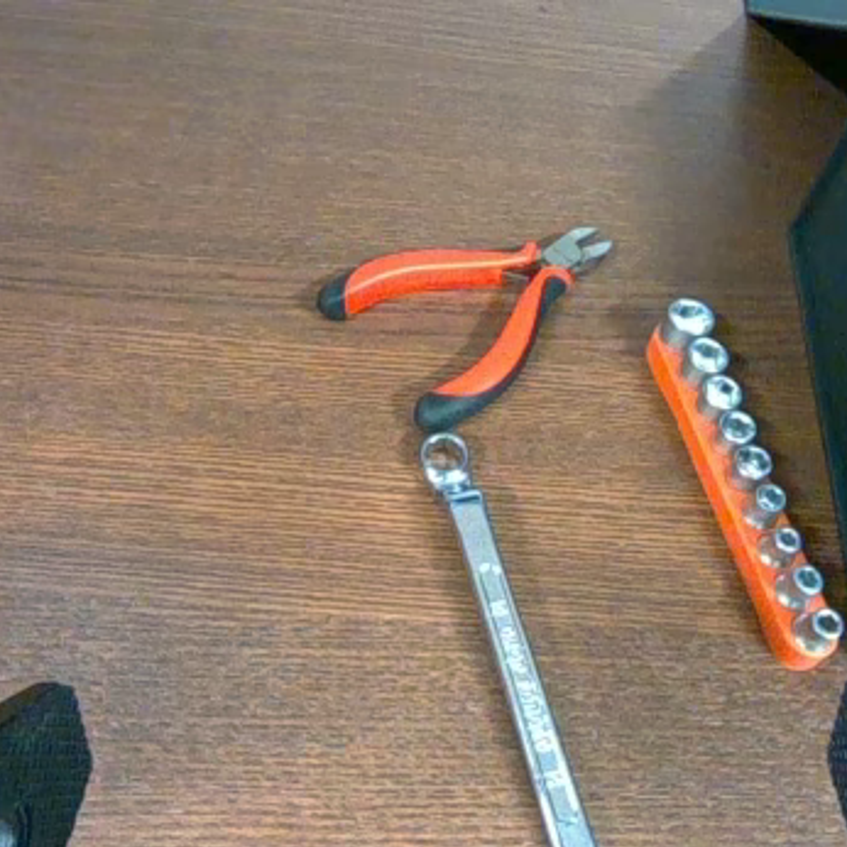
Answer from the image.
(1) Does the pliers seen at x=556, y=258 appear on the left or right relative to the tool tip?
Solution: Pretty sure it's right.
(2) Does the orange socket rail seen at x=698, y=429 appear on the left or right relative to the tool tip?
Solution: Pretty sure it's right.
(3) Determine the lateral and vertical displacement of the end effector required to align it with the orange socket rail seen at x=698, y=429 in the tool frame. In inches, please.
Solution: Move the gripper 3.0 in right and 1.4 in down.
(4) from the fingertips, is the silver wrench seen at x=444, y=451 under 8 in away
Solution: Yes.
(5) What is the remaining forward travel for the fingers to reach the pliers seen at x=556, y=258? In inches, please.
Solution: Roughly 8.6 in ahead of the tips.
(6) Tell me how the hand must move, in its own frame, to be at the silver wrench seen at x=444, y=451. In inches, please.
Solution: The fingertips will meet the silver wrench seen at x=444, y=451 after a gripper-frame move of 0.2 in left, 1.6 in down and 6.0 in forward.
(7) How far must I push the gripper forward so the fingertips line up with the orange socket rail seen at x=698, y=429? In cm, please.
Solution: Something like 15.9 cm.
